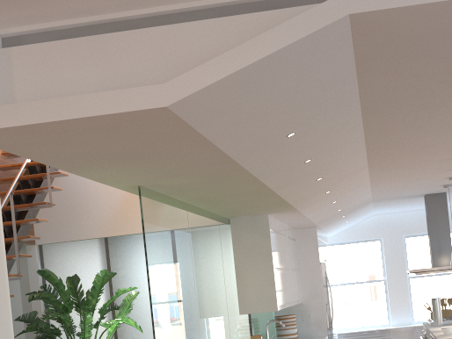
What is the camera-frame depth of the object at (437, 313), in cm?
980.4
